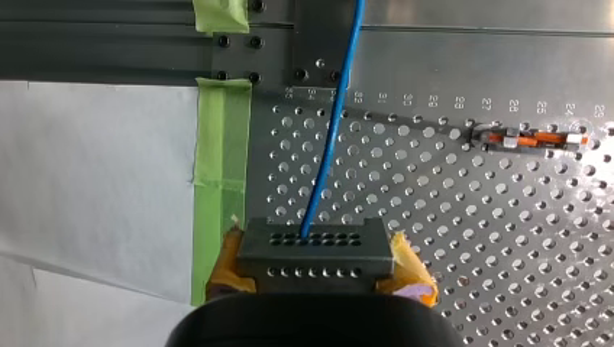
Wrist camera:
### Which is closer to the camera if you compare the orange-tipped clip @ (533, 136) and the surface at (54, 224)?
The orange-tipped clip @ (533, 136).

### Which is closer to the camera if you compare the surface at (578, 213) and the surface at (5, 57)?
The surface at (578, 213).

### Which is closer to the camera if you compare the surface at (516, 210) and the surface at (97, 191)?
The surface at (516, 210).

### How far from the camera would you say the surface at (477, 145) is?
Around 346mm.

